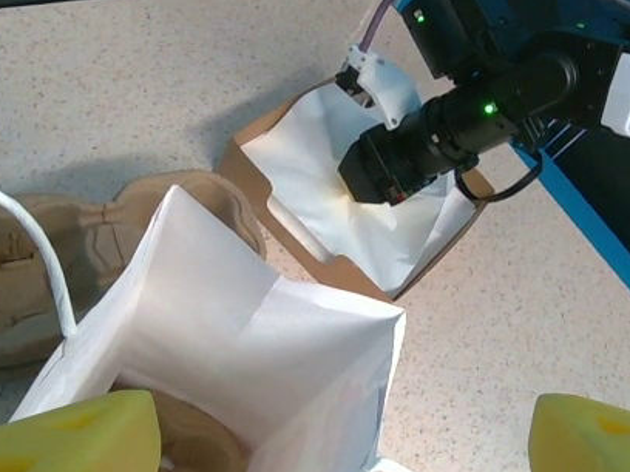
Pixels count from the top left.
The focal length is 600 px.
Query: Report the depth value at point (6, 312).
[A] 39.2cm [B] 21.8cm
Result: A
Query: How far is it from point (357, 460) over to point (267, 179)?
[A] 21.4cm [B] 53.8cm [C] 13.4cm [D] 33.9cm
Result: D
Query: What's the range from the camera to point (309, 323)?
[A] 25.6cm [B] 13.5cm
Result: A
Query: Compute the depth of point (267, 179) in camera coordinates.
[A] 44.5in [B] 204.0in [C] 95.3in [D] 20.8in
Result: D
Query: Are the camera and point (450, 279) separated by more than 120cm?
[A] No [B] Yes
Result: A
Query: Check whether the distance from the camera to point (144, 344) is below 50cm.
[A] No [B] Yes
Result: B
